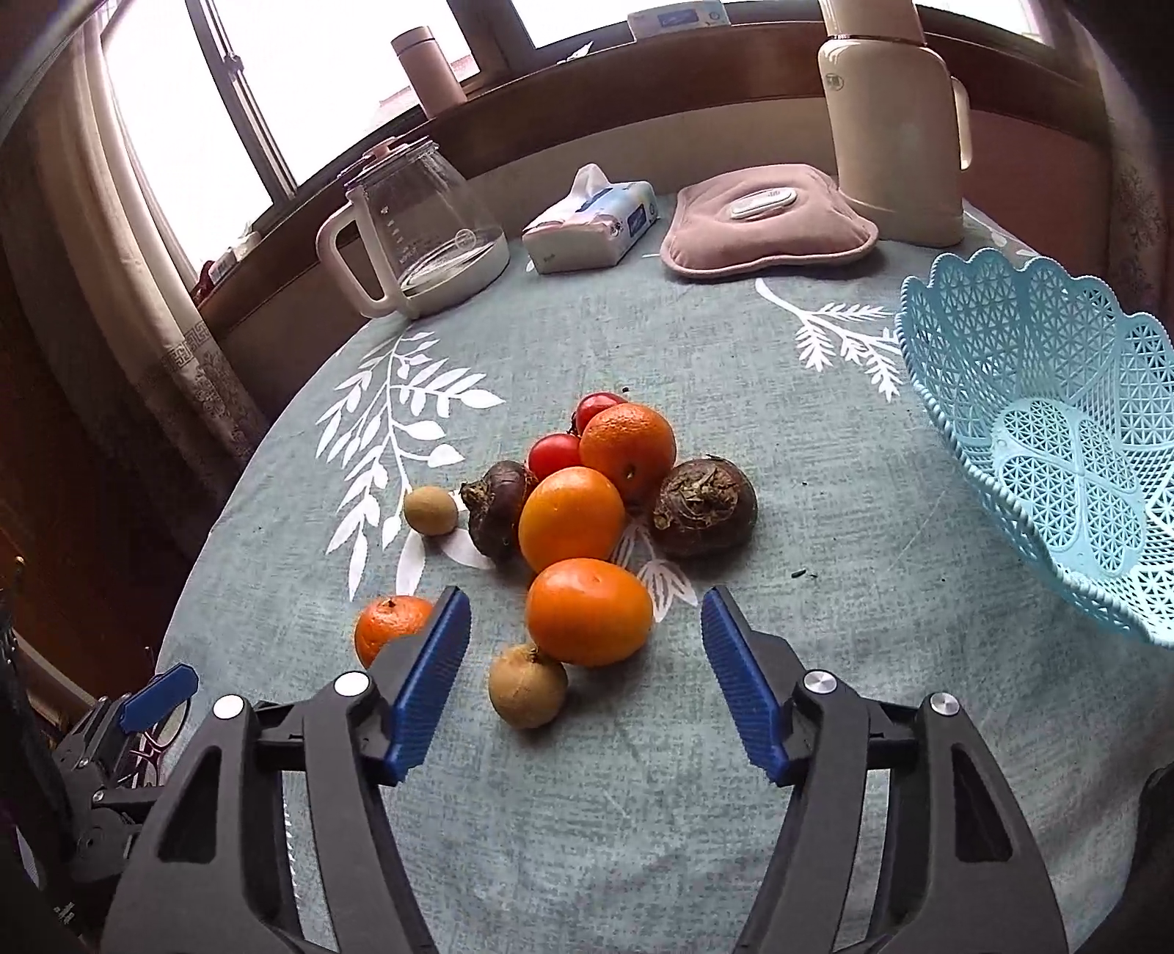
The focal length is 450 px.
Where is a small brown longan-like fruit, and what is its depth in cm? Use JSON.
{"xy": [527, 683], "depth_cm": 13.1}
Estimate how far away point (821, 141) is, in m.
0.399
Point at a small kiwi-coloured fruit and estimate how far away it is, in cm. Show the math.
Position in the image: (430, 511)
Endpoints: (431, 486), (431, 537)
Size in pixels = 537 − 486 = 51 px
Physical size ≈ 2.6 cm
Depth = focal length × physical size ÷ size in pixels = 450 × 2.6 ÷ 51 = 22.9 cm
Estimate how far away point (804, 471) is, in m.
0.171
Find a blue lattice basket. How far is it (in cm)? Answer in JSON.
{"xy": [954, 382], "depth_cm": 14.5}
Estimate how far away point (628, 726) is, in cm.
13.0
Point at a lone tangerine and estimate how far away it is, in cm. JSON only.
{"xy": [386, 624], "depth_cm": 15.2}
